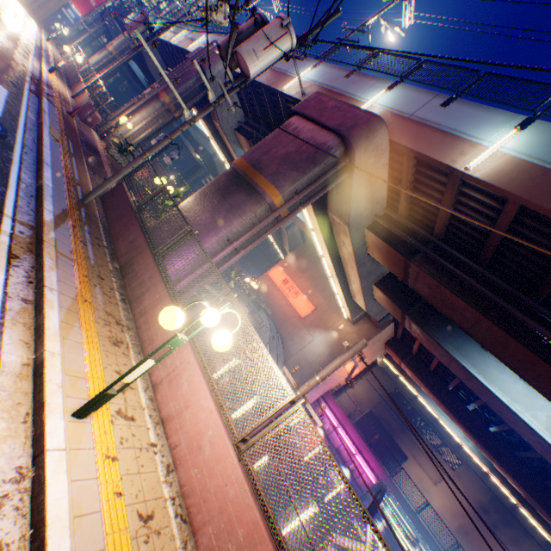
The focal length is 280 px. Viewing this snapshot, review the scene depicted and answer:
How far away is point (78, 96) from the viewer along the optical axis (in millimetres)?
18594

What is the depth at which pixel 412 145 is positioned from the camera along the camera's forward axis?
29.7 ft

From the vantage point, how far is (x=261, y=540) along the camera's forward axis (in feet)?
11.6

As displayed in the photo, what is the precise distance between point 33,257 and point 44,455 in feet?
12.2

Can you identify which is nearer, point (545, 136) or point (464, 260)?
point (545, 136)

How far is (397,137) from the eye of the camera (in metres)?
9.51

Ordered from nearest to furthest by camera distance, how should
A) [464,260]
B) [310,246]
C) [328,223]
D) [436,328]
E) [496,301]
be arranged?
[496,301] < [464,260] < [328,223] < [436,328] < [310,246]

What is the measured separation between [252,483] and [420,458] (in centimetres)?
4442

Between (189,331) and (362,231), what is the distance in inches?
369

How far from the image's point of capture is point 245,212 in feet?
30.7

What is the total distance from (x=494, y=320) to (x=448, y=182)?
464 centimetres

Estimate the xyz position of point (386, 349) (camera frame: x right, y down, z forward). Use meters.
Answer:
(10.45, 6.90, 25.83)

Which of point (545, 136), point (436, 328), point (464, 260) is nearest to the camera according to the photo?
point (545, 136)

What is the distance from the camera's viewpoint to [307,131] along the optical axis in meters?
10.2

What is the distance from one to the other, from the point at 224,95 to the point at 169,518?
33.1ft

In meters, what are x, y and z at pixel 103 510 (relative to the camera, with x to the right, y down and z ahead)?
(-1.91, 2.62, 3.06)

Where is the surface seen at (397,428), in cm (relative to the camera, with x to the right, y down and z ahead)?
(1751, 2196, 3959)

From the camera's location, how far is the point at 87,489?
3.07 m

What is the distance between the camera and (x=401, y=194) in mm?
10773

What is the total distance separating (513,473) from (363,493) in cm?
1003

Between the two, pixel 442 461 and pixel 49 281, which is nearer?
pixel 49 281

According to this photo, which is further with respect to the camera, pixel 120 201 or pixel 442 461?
pixel 442 461

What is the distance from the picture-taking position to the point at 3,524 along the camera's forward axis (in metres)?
2.47
